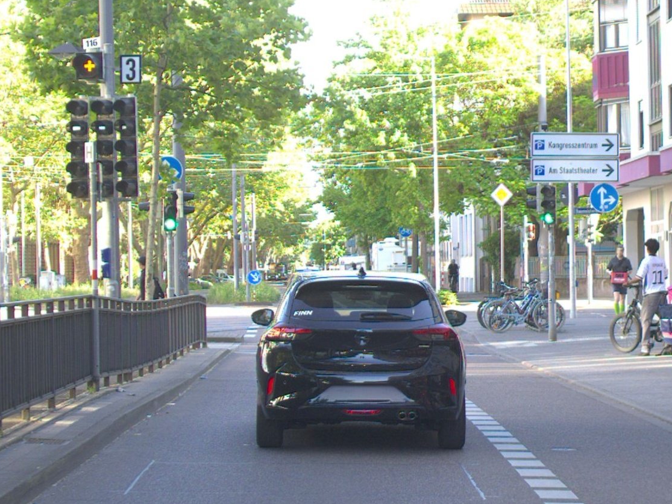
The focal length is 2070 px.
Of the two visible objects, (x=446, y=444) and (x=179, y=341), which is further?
(x=179, y=341)

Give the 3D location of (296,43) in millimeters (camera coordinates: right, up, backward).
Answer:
(-655, 3492, -34848)

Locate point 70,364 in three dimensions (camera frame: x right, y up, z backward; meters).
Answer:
(-2.34, -0.98, -18.25)

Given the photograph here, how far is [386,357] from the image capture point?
15.9 m

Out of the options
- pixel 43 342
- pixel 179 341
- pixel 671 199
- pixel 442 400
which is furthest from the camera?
pixel 671 199

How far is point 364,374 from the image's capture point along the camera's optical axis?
1577 cm

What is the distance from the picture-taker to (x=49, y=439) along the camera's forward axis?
15687 millimetres

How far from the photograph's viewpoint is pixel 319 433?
16.2m

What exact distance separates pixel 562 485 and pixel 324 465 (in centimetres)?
205

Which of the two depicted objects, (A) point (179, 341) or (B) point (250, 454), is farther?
(A) point (179, 341)

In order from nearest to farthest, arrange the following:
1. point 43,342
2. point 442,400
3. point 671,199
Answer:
1. point 442,400
2. point 43,342
3. point 671,199

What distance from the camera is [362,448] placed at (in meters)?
16.9

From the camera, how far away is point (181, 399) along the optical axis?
22.1 meters

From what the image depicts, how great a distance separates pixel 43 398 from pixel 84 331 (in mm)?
2439

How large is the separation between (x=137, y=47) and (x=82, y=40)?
922mm

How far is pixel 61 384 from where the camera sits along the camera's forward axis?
17.9 metres

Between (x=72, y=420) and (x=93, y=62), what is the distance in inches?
683

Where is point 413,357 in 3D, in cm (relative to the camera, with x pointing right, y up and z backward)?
(59, -81, -1580)

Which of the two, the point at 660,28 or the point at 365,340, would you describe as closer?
the point at 365,340

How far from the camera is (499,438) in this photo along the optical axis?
17.9 meters

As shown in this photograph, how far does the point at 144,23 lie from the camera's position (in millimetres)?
33891

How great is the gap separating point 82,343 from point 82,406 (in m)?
0.62

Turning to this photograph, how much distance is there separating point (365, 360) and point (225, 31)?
18.5 meters
